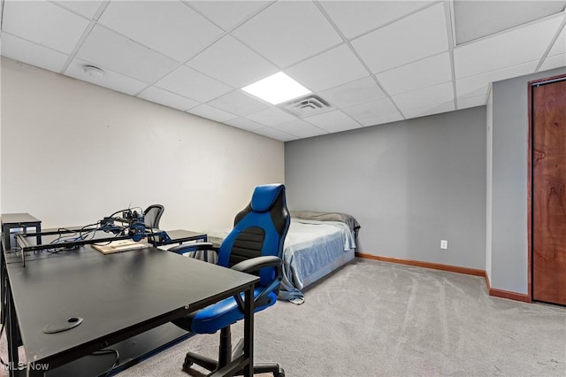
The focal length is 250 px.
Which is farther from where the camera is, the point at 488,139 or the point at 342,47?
the point at 488,139

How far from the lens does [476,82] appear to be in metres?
2.75

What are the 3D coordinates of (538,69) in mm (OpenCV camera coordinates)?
(2539, -1184, 2492)

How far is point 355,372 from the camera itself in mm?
1609

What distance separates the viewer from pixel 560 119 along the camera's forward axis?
2475 mm

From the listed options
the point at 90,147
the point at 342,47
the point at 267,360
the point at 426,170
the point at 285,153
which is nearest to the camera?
the point at 267,360

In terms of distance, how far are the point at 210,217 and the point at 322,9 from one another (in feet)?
10.5

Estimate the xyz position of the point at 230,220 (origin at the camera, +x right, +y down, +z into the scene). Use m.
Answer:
(-0.92, 0.57, 4.40)

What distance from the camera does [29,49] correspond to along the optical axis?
213cm

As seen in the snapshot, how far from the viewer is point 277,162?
5445mm

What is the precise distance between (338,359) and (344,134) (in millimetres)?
3810

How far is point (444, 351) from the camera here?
5.92 feet

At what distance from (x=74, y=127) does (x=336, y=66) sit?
2.78m

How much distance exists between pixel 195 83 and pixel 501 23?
275 centimetres

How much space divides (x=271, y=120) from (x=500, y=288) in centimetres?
359

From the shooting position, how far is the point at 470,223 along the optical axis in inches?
139

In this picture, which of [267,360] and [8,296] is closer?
[8,296]

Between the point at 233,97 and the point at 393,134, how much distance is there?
2691 mm

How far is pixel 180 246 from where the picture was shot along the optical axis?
165 centimetres

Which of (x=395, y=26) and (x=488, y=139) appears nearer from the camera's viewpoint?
(x=395, y=26)

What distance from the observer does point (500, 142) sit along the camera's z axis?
108 inches

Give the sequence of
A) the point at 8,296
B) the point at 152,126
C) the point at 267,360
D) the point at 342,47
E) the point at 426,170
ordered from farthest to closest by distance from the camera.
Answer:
the point at 426,170
the point at 152,126
the point at 342,47
the point at 267,360
the point at 8,296

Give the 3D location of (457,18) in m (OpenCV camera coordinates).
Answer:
(1.27, -1.24, 1.82)
